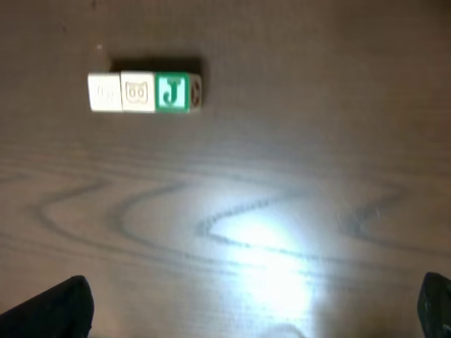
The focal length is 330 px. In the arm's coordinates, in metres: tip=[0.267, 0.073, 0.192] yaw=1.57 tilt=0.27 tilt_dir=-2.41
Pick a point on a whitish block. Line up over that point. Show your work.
Whitish block: at (105, 98)
Where the gripper would land: (292, 169)
Offset right in the picture ≈ -0.156 m
Offset up in the picture ≈ 0.060 m
Picture right, in the arm's axes = (cos(yaw), sin(yaw)) = (cos(1.57), sin(1.57)) = (0.001, 1.000)
Picture up, in the arm's axes = (-sin(yaw), cos(yaw)) = (-1.000, 0.001)
Move = offset right × picture right + offset up × picture up = -0.156 × (0.001, 1.000) + 0.060 × (-1.000, 0.001) = (-0.060, -0.156) m
Goal = tip + move = (0.267, 0.073) + (-0.060, -0.156) = (0.207, -0.083) m
Length of the move = √((-0.060)² + (-0.156)²) = 0.167 m
Lined up to begin with (within 0.02 m)? 0.167 ≥ 0.02, so no
